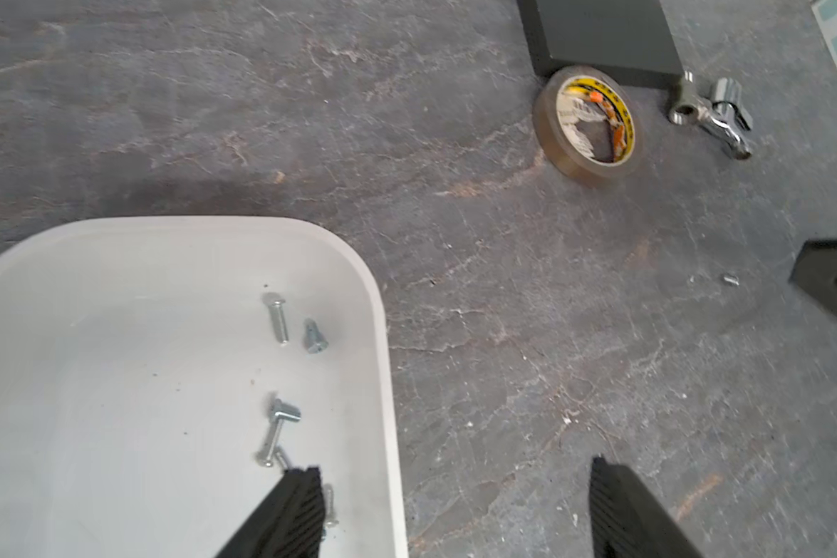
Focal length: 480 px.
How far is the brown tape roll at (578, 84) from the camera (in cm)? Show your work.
Real size ≈ 9.6 cm
Edges: (559, 70), (609, 182)
Size in the image = √((609 - 559)² + (182 - 70)²) = 123 px
Depth = focal length × real size / size in the image = 480 × 9.6 / 123 = 37.5 cm
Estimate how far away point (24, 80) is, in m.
0.263
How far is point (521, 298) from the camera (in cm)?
33.7
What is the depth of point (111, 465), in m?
0.222
